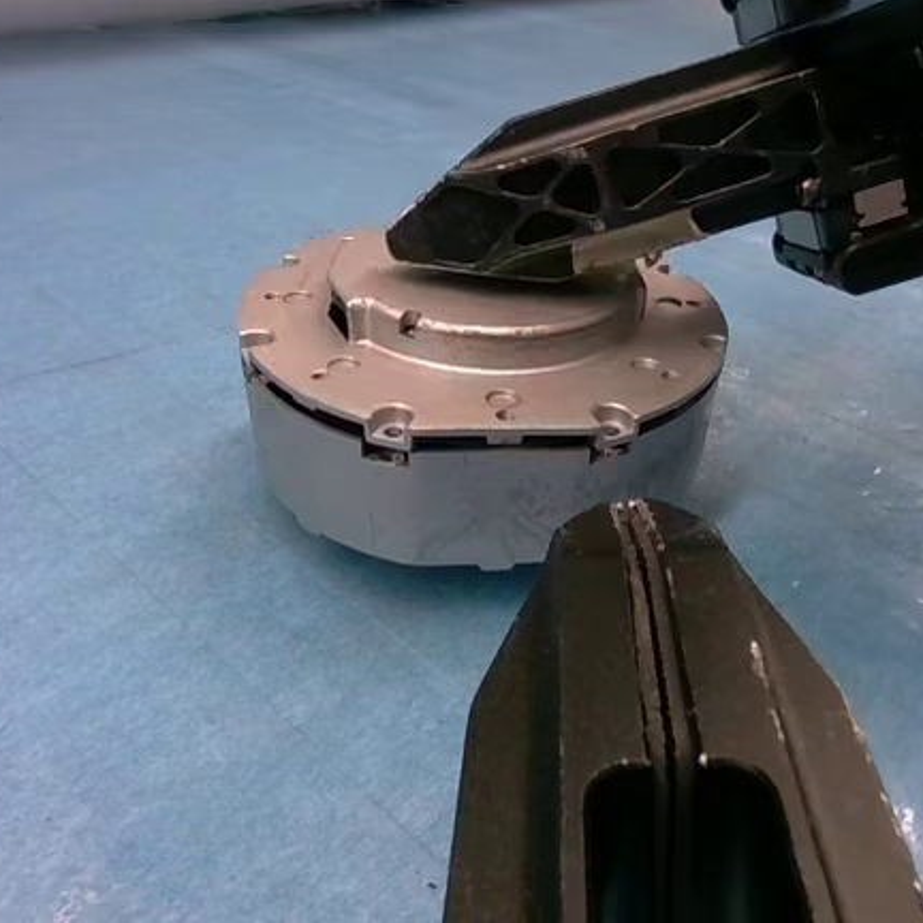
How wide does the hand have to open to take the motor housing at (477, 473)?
5 centimetres, roughly.
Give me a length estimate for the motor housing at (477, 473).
8 centimetres.
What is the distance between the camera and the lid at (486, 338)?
I'd say 14 centimetres.
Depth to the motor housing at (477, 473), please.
Looks like 13 centimetres.
